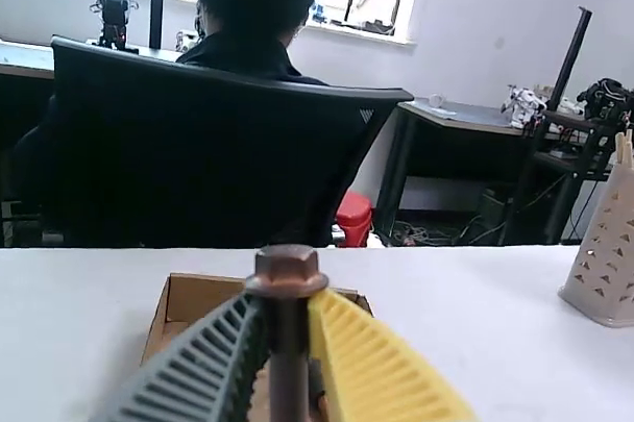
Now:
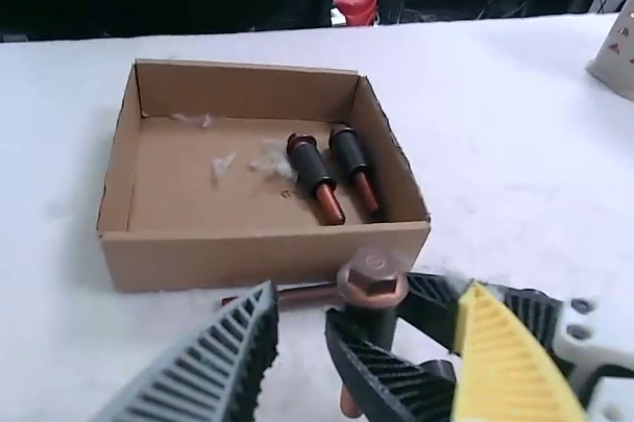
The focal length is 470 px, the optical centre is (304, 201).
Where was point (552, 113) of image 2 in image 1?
[531, 335]
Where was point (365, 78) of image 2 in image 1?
[363, 297]
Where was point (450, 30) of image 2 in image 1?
[436, 253]
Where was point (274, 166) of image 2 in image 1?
hidden
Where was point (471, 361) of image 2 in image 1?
on the gripper
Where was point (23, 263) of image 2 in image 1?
out of view
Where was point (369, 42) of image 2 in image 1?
[365, 260]
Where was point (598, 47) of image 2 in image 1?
[565, 275]
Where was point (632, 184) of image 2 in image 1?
[610, 409]
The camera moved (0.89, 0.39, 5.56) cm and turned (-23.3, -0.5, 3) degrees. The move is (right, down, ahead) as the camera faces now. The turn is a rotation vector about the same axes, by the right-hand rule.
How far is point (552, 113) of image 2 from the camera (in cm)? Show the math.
In image 1: (531, 335)
Lens distortion: small
With the camera's turn undone = (531, 335) rotated by (23.3, 0.5, -3) degrees = (532, 128)
Shift in x = 532 - 552 = -20 px
Pixels from centre = 532 - 304 = 228 px
Depth = (focal length × move right - pixels from centre × move ahead) / shift = (470 × 0.89 - 228 × 5.56) / (-20) = (418.3 - 1267.68) / (-20) = -849.38 / (-20) = 42.5 cm
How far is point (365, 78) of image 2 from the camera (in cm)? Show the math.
In image 1: (363, 297)
Lens distortion: small
With the camera's turn undone = (363, 297) rotated by (23.3, 0.5, -3) degrees = (367, 100)
Shift in y = 100 - 78 = 22 px
Pixels from centre = 100 - 201 = -101 px
Depth = (focal length × move down - pixels from centre × move ahead) / shift = (470 × 0.39 - (-101) × 5.56) / 22 = (183.3 - (-561.56)) / 22 = 744.86 / 22 = 33.9 cm
